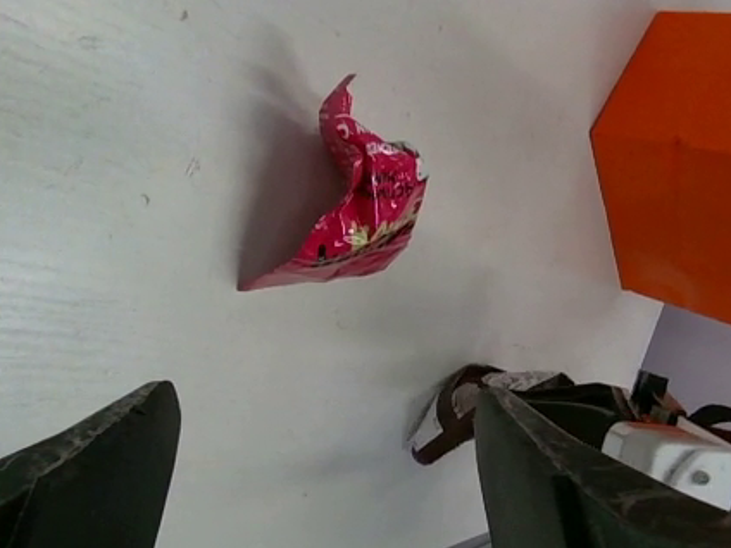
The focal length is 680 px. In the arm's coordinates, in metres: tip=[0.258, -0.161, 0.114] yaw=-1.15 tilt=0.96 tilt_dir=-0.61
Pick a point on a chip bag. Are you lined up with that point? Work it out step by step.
Chip bag: at (357, 238)
Going straight down, the gripper lands at: (83, 290)
Offset right in the image ≈ 0.084 m
Offset up in the image ≈ 0.003 m
Image right, in the arm's axes = (cos(yaw), sin(yaw)) = (cos(-1.15), sin(-1.15)) = (0.408, -0.913)
Image up, in the arm's axes = (-sin(yaw), cos(yaw)) = (0.913, 0.408)
Move = offset right * image right + offset up * image up = 0.084 * (0.408, -0.913) + 0.003 * (0.913, 0.408) = (0.037, -0.075) m
Goal = tip + move = (0.258, -0.161) + (0.037, -0.075) = (0.295, -0.236) m
Distance to move = sqrt(0.037^2 + (-0.075)^2) = 0.084 m
Lined up (within 0.02 m)? 0.084 >= 0.02, so no
